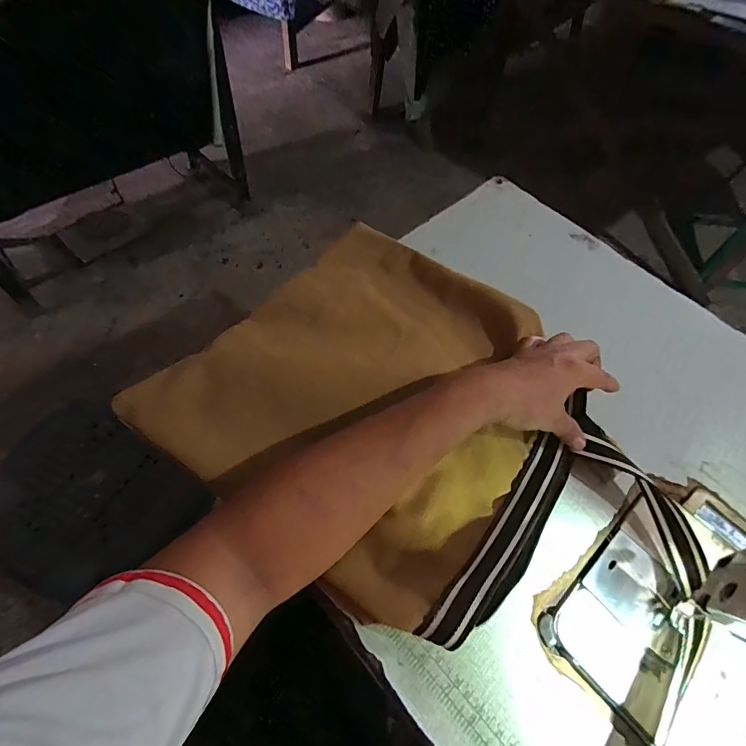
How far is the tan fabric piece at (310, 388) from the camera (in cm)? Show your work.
Edge pixels: (145, 378), (461, 638)
Actual span ≈ 38.3 cm
Apparent span = √((461 - 145)² + (638 - 378)²) = 409 px
Focal length ≈ 420 px
Depth = focal length · actual span / apparent span = 420 · 38.3 / 409 = 39.3 cm
